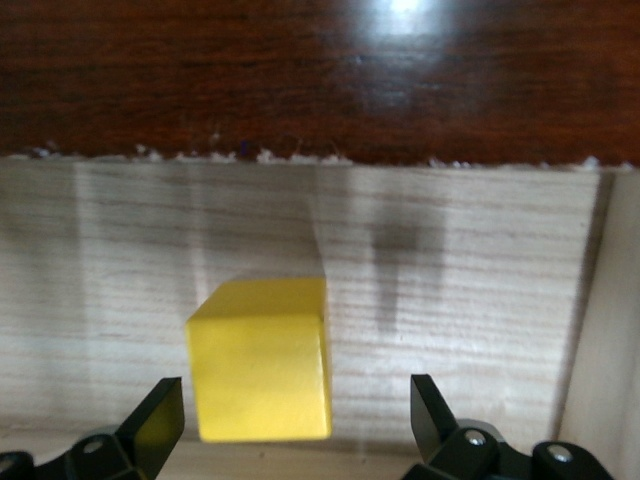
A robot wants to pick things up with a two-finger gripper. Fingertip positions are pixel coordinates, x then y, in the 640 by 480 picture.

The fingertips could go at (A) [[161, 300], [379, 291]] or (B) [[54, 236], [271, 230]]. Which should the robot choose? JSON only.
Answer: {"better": "A", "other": "misses"}

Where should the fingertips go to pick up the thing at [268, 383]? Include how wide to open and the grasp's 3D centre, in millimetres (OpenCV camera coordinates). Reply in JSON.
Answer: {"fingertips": [[176, 348], [371, 318]], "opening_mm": 81, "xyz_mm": [-20, 37, 157]}

